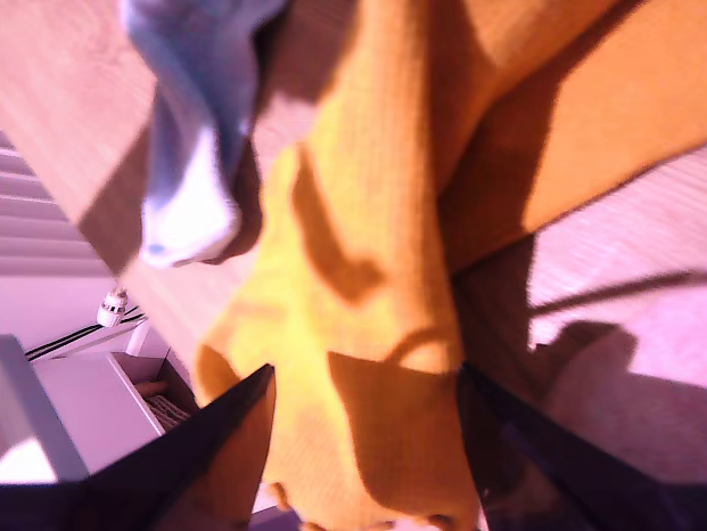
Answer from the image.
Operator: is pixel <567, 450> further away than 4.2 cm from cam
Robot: yes
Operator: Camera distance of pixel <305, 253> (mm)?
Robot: Around 143 mm.
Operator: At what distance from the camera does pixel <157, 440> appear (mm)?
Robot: The depth is 92 mm.
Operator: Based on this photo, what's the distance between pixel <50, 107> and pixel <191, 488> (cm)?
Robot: Roughly 33.7 cm in a straight line.
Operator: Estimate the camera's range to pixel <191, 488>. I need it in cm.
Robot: Maybe 8.1 cm.
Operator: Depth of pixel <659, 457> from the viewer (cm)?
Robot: Pixel <659, 457> sits about 11.2 cm away.
